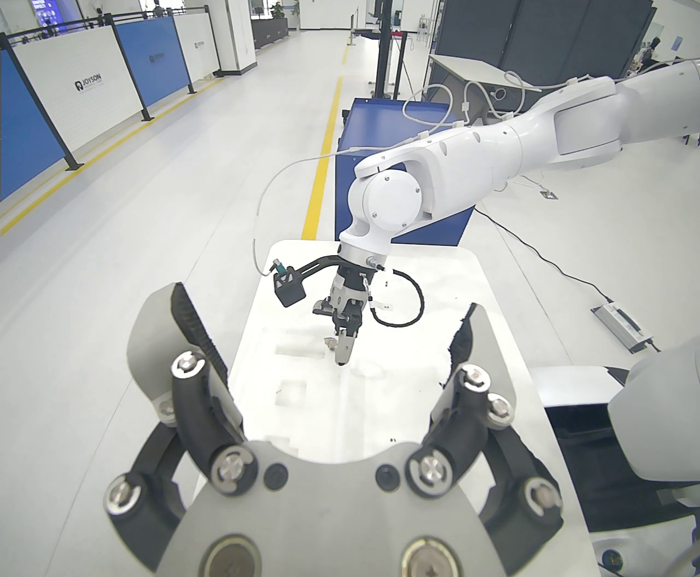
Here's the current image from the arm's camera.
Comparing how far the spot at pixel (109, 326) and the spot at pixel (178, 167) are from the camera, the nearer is the spot at pixel (109, 326).
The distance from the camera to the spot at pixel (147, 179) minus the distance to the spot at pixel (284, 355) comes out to 1.75 m.
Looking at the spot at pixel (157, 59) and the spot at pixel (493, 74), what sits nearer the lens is the spot at pixel (493, 74).
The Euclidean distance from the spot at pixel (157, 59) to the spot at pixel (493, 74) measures 4.22 m.
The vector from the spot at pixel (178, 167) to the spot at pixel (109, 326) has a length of 1.81 m.
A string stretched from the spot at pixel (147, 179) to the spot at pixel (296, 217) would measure 1.52 m.
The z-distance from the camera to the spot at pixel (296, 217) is 1.89 m.
